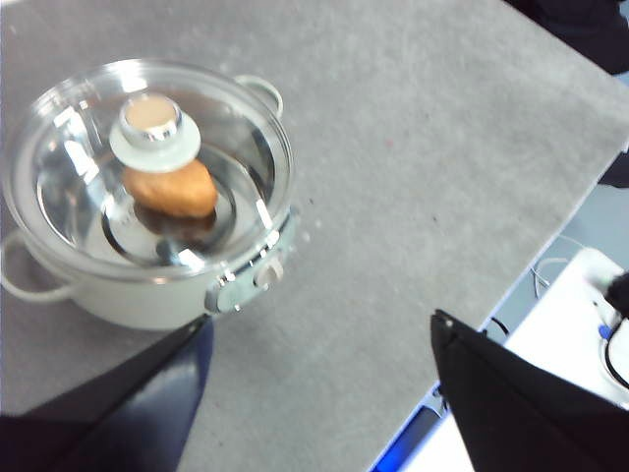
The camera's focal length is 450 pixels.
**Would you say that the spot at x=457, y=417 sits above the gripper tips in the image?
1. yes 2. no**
2. no

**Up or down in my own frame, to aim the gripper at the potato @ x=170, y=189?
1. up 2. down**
2. down

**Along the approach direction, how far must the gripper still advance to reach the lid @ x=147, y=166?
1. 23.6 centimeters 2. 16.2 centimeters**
1. 23.6 centimeters

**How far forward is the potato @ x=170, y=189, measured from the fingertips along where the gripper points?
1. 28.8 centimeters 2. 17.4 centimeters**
1. 28.8 centimeters

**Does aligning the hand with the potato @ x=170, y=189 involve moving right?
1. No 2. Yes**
1. No

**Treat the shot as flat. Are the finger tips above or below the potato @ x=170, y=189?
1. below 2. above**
1. below

